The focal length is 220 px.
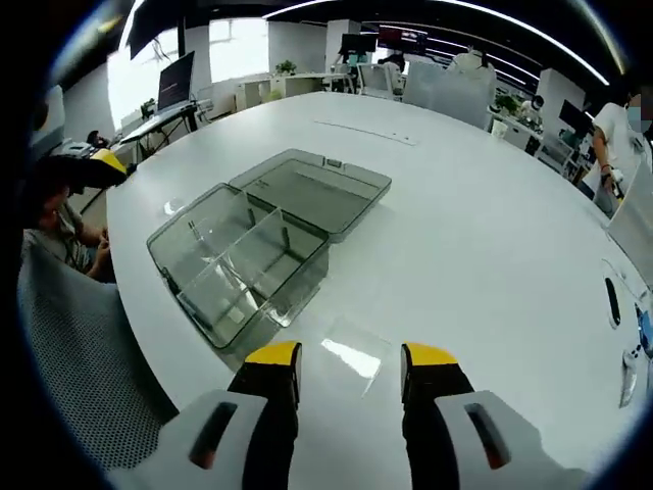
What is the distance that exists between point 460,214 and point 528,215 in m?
0.182

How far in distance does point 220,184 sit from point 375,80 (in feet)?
7.651

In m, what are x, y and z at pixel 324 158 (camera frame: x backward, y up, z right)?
(-0.269, 0.121, -0.024)

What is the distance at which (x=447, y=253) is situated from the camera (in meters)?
0.219

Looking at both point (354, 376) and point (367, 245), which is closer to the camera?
point (354, 376)

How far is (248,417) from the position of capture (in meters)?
0.047

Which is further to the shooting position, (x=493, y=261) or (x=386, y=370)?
(x=493, y=261)

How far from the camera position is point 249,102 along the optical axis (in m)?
3.353

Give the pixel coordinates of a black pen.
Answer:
(611, 302)

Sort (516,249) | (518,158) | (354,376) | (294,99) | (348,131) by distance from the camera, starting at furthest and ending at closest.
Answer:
(294,99) > (518,158) > (348,131) > (516,249) > (354,376)

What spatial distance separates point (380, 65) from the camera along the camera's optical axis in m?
1.552

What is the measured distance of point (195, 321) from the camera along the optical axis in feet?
0.361

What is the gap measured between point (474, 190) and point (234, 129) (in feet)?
2.141

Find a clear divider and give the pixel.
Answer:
(352,352)

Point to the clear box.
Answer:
[267, 244]

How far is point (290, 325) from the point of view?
0.534 ft

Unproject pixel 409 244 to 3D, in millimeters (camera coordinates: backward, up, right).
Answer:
(-226, 5, 72)

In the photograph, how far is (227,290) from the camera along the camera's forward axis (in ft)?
0.518

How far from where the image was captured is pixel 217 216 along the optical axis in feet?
0.581

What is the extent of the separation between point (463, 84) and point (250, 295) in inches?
49.07

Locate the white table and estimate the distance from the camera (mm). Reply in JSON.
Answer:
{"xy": [490, 235], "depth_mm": 244}
